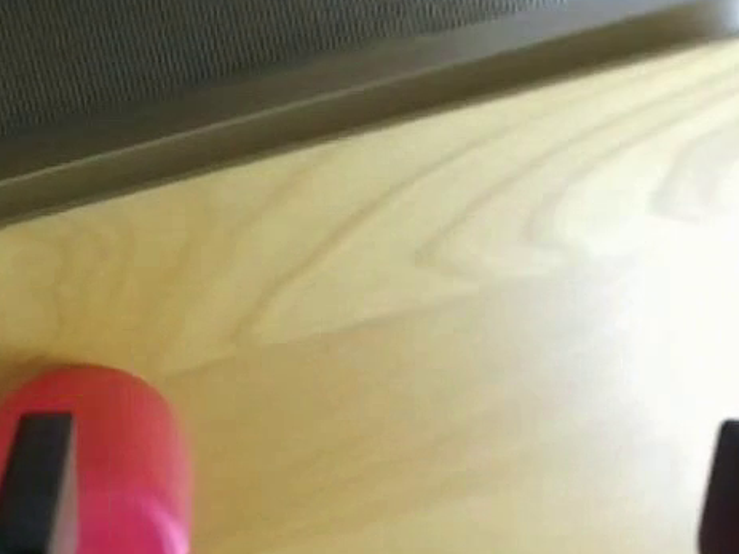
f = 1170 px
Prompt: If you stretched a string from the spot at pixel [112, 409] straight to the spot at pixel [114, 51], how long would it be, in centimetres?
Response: 80.8 centimetres

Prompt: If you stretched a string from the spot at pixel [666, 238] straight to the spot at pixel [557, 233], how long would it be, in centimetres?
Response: 4.1 centimetres

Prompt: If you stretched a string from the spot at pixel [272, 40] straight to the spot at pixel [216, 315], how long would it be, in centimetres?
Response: 78.5 centimetres

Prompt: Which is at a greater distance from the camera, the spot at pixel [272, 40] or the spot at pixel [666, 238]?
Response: The spot at pixel [272, 40]

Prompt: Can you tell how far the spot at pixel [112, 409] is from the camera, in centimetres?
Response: 37.7 centimetres

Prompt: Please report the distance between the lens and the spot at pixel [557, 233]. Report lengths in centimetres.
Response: 44.1 centimetres

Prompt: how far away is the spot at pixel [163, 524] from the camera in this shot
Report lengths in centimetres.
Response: 33.7 centimetres

